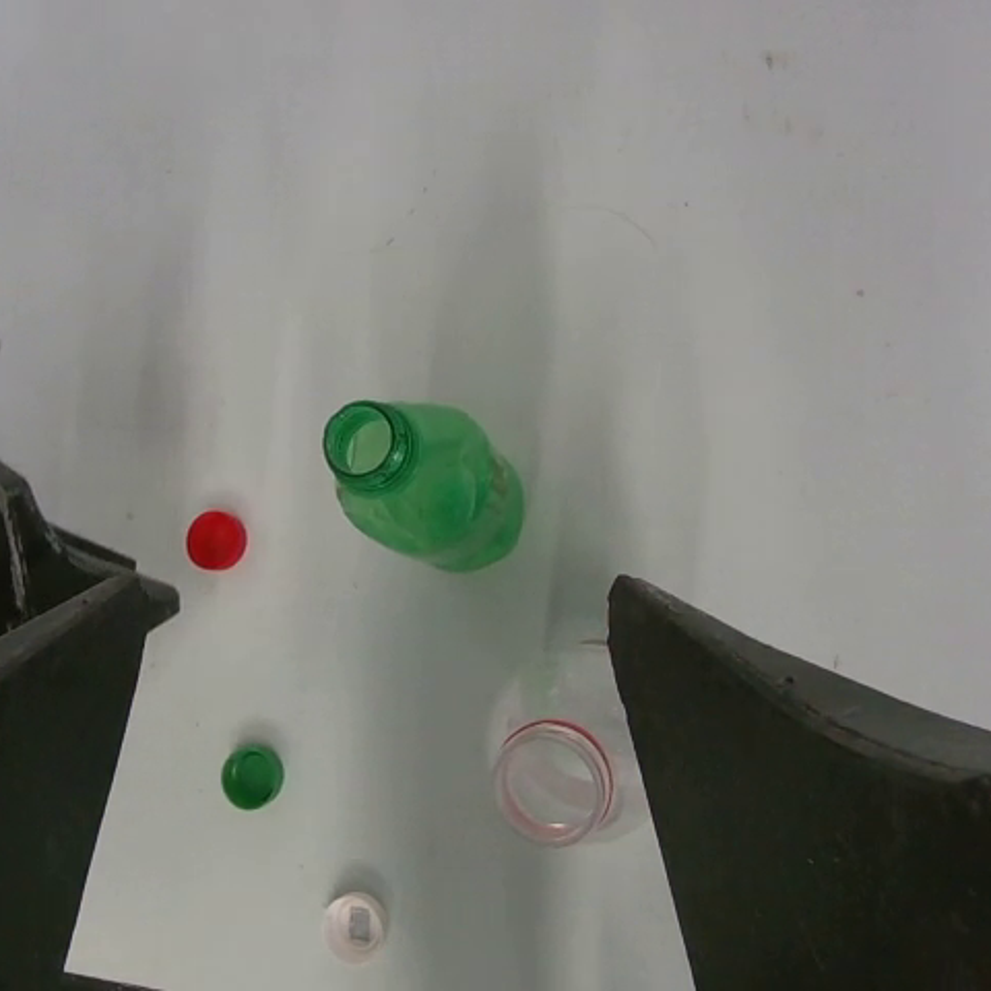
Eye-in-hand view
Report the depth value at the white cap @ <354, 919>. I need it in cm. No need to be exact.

39

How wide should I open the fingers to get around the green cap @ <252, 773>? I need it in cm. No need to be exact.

3

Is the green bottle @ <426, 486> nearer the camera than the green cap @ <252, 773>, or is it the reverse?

green bottle

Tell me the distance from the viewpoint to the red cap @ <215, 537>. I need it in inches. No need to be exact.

18

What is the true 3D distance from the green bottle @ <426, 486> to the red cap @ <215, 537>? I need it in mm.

204

